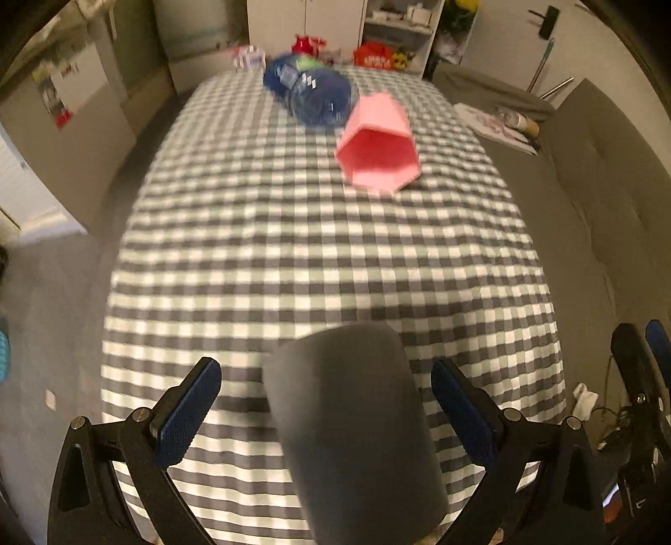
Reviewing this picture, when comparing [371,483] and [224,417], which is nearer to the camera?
[371,483]

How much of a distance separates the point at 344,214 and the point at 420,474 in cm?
17.8

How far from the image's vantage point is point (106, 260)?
0.710 meters

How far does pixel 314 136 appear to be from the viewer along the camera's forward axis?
233 mm

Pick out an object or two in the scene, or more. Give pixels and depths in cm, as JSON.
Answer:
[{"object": "blue bottle", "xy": [310, 94], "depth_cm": 19.7}, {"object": "checked cloth", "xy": [294, 260], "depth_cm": 17.8}]

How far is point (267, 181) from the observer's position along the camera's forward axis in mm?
205

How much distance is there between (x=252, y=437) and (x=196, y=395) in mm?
71

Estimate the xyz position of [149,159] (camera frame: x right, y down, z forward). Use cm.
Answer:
(-84.7, -61.4, 91.4)

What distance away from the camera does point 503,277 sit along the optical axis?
0.597 ft

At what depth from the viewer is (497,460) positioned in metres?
0.047

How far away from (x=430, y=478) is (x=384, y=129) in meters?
0.208

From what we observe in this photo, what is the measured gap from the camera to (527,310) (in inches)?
6.75

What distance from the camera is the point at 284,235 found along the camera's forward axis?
185mm

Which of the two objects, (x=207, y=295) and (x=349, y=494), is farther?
(x=207, y=295)

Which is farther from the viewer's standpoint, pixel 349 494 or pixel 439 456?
pixel 439 456

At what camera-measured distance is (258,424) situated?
0.137 metres

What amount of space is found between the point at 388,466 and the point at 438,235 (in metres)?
0.173

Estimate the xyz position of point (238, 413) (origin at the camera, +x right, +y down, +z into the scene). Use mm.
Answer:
(-53, 78, 138)
